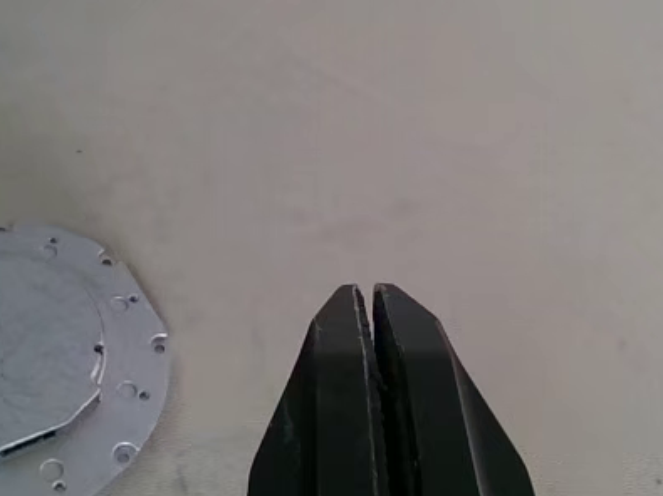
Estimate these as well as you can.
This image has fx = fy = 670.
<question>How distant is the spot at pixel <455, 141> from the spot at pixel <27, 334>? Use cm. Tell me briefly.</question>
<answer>Best guess: 16.4 cm.</answer>
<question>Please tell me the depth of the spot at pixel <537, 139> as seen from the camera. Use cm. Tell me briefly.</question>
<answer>The spot at pixel <537, 139> sits about 26.1 cm away.</answer>
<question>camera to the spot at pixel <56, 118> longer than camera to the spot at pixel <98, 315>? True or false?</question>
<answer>True</answer>
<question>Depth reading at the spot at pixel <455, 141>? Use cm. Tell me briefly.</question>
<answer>25.4 cm, roughly.</answer>
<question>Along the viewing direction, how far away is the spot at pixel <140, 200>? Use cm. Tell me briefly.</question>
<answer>22.5 cm.</answer>
